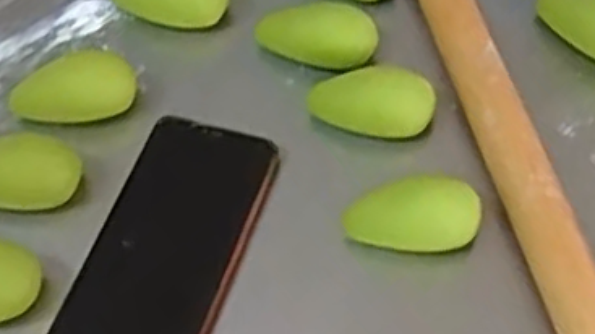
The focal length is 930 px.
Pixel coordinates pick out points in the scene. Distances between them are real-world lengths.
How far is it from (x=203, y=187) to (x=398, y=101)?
0.117 metres

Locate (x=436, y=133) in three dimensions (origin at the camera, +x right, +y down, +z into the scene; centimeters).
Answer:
(8.1, -1.9, 53.6)

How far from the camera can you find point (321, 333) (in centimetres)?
47.3

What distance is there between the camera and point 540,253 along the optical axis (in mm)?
463

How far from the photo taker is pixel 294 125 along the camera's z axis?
548 millimetres

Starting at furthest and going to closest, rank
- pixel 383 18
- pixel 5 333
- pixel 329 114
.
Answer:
pixel 383 18 > pixel 329 114 > pixel 5 333

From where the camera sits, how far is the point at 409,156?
1.756ft

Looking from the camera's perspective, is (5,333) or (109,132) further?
(109,132)

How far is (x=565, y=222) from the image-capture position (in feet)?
1.526

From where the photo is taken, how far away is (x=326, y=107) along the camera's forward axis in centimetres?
53.1

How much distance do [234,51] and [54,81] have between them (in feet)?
0.366

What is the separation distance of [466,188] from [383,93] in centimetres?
7.2

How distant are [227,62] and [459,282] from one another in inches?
8.05

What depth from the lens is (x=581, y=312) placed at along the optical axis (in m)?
0.442

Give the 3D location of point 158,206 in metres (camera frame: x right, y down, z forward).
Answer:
(-0.075, 0.021, 0.507)

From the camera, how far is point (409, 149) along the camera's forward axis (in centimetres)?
53.7

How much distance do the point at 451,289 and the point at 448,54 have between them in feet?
0.471

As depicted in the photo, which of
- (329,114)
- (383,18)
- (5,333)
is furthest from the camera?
(383,18)

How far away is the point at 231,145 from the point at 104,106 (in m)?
0.080

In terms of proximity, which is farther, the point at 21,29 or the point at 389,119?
the point at 21,29

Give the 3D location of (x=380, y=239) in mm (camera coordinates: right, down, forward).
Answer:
(44, 38, 490)

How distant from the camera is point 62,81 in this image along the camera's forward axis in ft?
1.775

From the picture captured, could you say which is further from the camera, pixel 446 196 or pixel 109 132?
pixel 109 132
